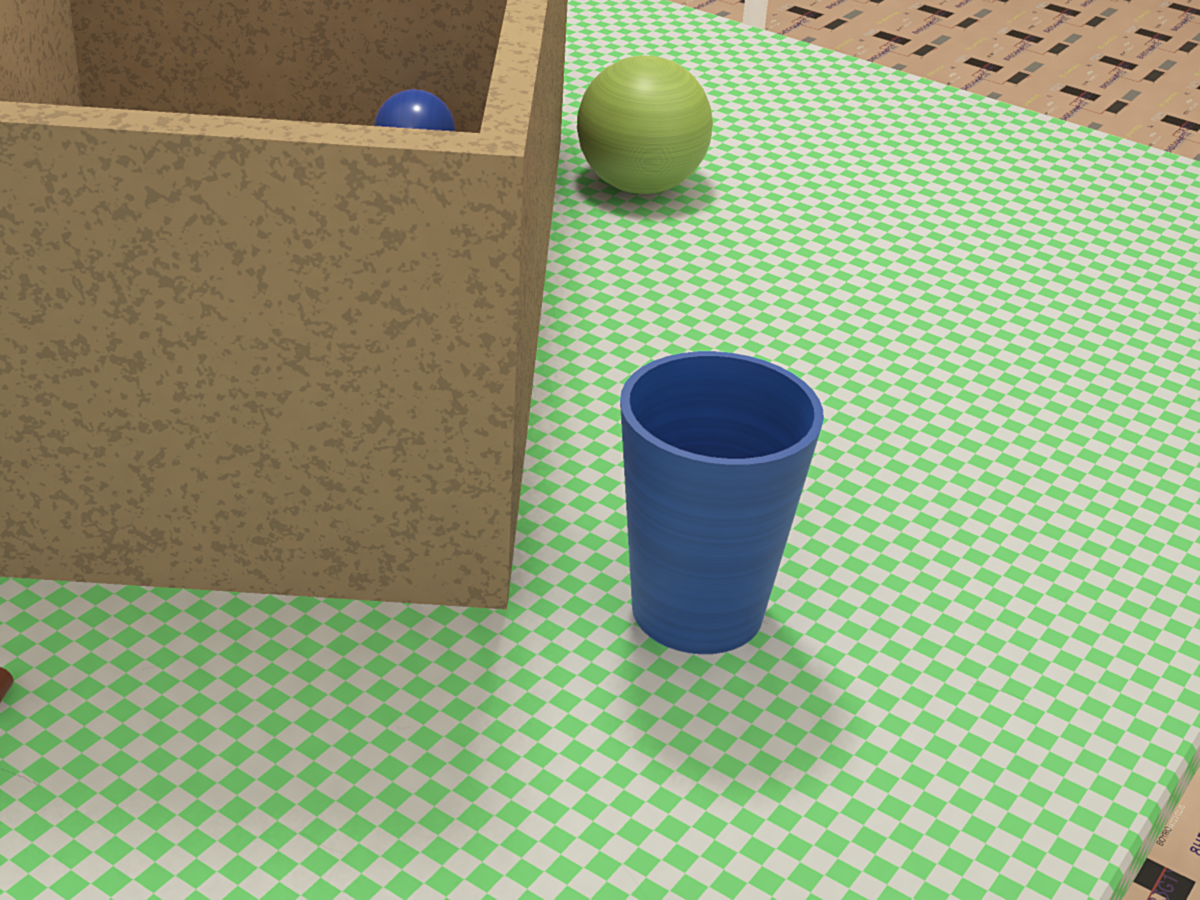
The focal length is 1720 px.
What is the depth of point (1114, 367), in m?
0.746
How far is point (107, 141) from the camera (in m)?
0.494
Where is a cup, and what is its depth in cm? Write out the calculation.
Location: (711, 505)
Endpoints: (651, 637), (738, 354)
Size in pixels = √((738 − 651)² + (637 − 354)²) = 296 px
Physical size ≈ 9.9 cm
Depth = focal length × physical size / size in pixels = 1720 × 9.9 / 296 = 57.5 cm
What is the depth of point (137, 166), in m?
0.499
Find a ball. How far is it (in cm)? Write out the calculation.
Location: (644, 124)
Endpoints: (645, 55), (645, 193)
Size in pixels = 193 − 55 = 138 px
Physical size ≈ 6.5 cm
Depth = focal length × physical size / size in pixels = 1720 × 6.5 / 138 = 81.0 cm
